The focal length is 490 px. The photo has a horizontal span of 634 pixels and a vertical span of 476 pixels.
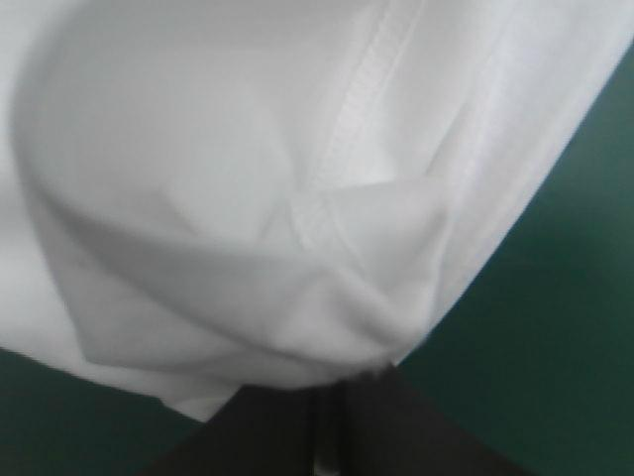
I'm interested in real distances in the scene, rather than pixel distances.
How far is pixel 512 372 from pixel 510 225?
0.038 metres

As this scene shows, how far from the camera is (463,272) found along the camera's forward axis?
11.1 cm

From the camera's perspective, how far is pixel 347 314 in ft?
0.364

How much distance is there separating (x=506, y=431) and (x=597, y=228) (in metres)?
0.058

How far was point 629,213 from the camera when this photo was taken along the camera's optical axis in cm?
10.0

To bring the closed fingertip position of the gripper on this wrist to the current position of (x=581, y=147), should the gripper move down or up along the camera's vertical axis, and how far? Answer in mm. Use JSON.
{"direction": "up", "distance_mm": 46}

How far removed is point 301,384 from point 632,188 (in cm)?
7.5

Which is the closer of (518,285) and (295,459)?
(295,459)

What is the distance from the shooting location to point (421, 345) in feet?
0.390

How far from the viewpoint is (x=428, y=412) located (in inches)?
2.98

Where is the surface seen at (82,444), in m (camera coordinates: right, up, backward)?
(-0.069, -0.068, -0.147)

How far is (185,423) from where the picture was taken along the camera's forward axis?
0.452 feet

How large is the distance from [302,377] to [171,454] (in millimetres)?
29

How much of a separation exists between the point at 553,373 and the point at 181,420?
0.321 feet

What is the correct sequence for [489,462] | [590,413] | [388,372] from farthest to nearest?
1. [590,413]
2. [388,372]
3. [489,462]

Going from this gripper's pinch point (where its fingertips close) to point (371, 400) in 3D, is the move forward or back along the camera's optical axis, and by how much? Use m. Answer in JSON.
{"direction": "back", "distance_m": 0.044}

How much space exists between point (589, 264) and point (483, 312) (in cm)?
2.5

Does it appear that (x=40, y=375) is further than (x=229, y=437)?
Yes

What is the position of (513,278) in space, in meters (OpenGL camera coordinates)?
(0.044, -0.014, -0.110)

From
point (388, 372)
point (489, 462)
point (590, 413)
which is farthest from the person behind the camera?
point (590, 413)

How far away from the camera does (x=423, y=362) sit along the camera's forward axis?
0.121 meters

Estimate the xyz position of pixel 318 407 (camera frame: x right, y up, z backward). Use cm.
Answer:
(0.1, -4.1, -10.4)

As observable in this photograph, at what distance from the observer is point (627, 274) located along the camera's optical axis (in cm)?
10.5

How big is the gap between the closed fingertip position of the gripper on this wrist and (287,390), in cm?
4.1

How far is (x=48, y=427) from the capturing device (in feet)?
0.481

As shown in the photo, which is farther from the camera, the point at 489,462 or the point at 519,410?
the point at 519,410

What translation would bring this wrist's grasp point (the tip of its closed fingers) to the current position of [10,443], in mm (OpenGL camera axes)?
(-95, -38, -29)
